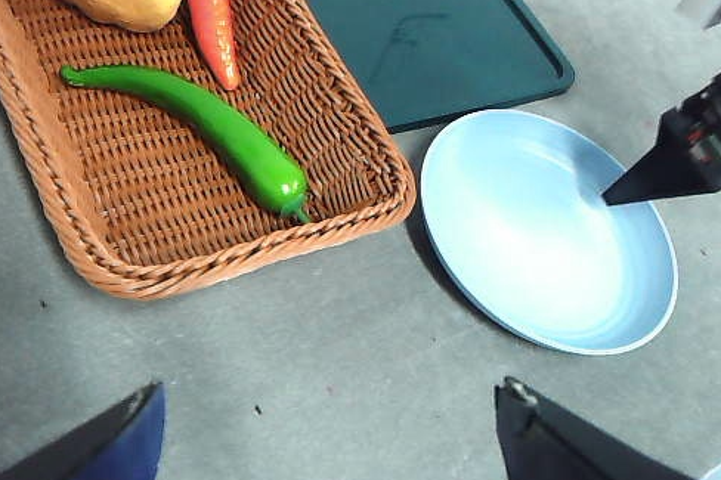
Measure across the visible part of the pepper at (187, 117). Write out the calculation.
True span: about 14.1 cm
Edge pixels: (106, 66), (306, 194)
Apparent span = sqrt((306 - 106)^2 + (194 - 66)^2) = 237 px
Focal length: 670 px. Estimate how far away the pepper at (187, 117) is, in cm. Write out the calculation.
Depth = focal length * true span / apparent span = 670 * 14.1 / 237 = 39.9 cm
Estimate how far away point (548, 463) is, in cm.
10.7
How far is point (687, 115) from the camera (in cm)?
44.0
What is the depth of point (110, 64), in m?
0.417
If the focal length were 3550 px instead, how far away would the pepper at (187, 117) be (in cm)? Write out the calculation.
Depth = focal length * true span / apparent span = 3550 * 14.1 / 237 = 211.2 cm
